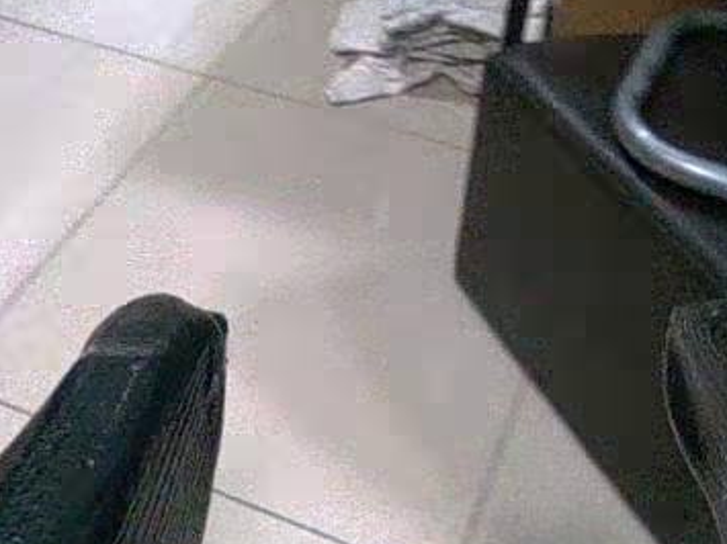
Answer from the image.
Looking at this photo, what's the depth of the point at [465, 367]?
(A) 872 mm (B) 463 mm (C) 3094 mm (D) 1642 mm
(A) 872 mm
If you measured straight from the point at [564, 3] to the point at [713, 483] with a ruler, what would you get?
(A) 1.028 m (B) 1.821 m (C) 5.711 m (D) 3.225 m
(A) 1.028 m
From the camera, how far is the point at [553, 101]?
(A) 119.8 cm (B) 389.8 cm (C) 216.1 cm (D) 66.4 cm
(D) 66.4 cm
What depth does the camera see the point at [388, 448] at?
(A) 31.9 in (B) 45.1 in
(A) 31.9 in
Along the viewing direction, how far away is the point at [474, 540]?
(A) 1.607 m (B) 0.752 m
(B) 0.752 m
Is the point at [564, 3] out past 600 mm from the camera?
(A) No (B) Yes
(B) Yes
